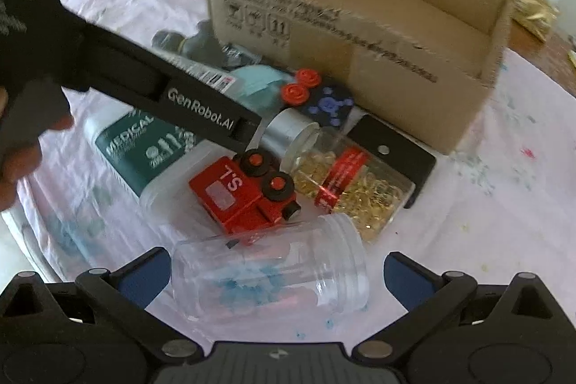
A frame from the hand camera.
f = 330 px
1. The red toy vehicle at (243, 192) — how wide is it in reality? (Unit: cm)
Roughly 4.6 centimetres
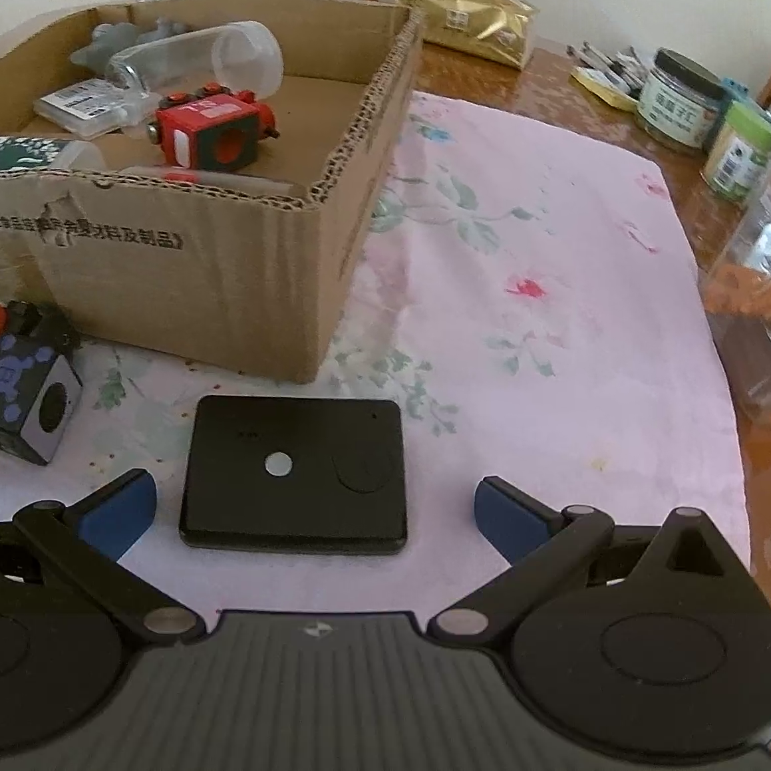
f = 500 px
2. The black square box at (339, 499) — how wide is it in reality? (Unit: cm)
Roughly 6.6 centimetres
